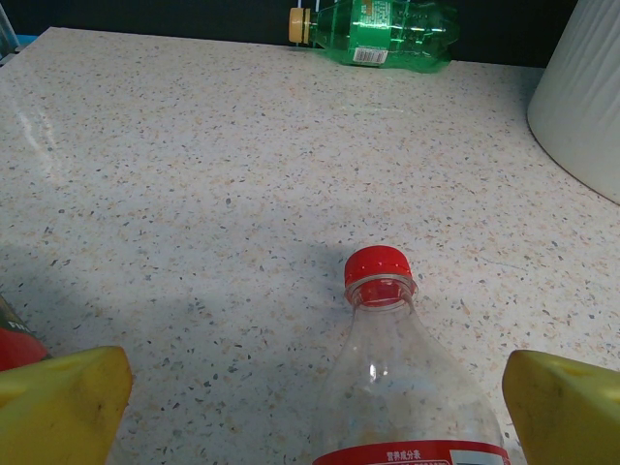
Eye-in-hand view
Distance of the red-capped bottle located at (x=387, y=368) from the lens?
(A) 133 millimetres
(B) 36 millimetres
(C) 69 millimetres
A
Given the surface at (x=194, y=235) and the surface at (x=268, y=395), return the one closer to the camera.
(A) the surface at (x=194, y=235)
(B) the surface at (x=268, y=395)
B
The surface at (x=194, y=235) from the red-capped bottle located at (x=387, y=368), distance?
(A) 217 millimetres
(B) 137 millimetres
B
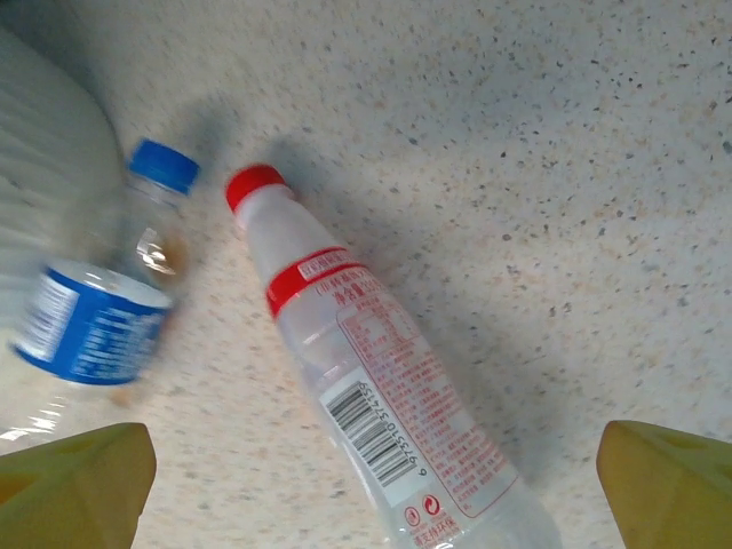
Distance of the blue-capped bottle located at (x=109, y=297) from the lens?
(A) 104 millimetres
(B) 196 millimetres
B
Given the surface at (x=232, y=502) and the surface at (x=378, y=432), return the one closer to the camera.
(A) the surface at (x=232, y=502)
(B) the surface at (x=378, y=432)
B
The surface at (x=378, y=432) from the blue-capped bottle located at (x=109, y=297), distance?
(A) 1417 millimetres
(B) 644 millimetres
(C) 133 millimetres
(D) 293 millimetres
C
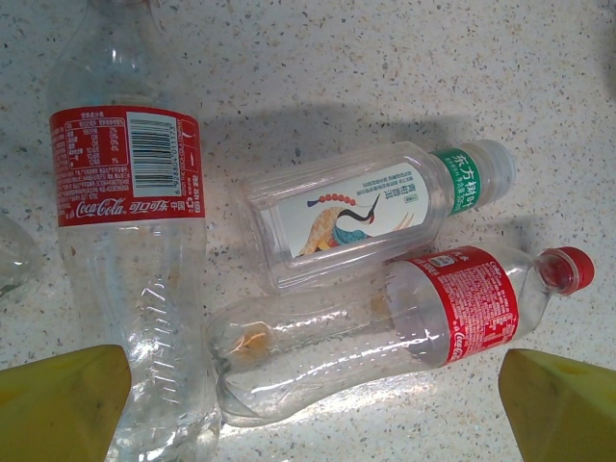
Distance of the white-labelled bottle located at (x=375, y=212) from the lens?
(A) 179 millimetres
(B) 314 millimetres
A
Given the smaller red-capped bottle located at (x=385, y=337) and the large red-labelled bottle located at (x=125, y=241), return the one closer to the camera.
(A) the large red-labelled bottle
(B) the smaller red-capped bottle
A
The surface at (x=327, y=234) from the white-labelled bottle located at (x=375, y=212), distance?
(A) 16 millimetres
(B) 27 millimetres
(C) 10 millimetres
B
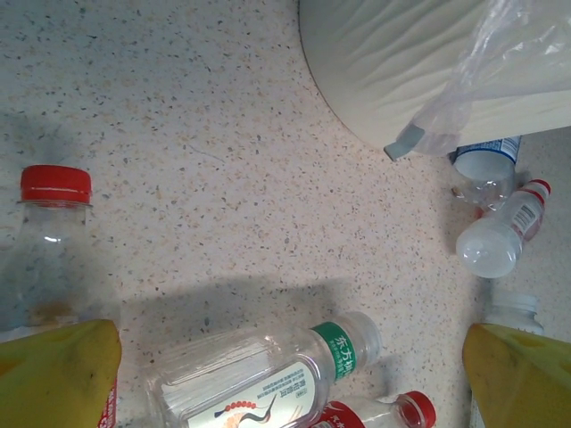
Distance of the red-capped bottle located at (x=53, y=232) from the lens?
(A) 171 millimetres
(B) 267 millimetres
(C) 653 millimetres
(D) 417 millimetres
A
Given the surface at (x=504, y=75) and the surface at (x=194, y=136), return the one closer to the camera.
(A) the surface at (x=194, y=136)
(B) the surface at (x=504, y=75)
B
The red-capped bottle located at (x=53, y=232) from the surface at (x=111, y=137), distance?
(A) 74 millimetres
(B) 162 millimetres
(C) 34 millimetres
A
